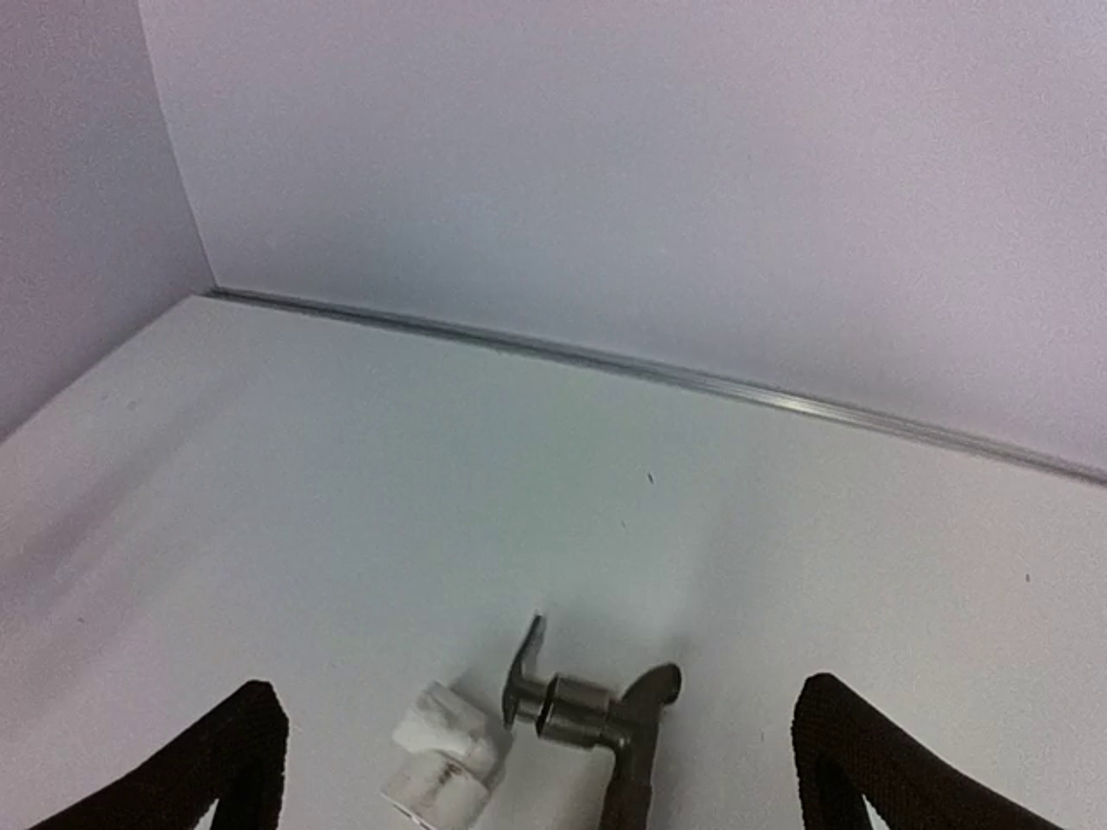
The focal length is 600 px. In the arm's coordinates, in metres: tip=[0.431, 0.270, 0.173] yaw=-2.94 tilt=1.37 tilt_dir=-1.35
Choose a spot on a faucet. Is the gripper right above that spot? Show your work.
Faucet: at (571, 709)
Spot straight below the gripper: below the image
Error right in the image ≈ 0.000 m
Error up in the image ≈ 0.068 m
Image right, in the arm's axes = (cos(yaw), sin(yaw)) = (cos(-2.94), sin(-2.94)) = (-0.980, -0.200)
Image up, in the arm's axes = (-sin(yaw), cos(yaw)) = (0.200, -0.980)
Move = error right · image right + error up · image up = 0.000 · (-0.980, -0.200) + 0.068 · (0.200, -0.980) = (0.014, -0.067) m
New position = tip + move = (0.431, 0.270) + (0.014, -0.067) = (0.445, 0.203) m
Distance to move = √(0.014² + (-0.067)²) = 0.068 m
Lined up (within 0.02 m)? 0.068 ≥ 0.02, so no
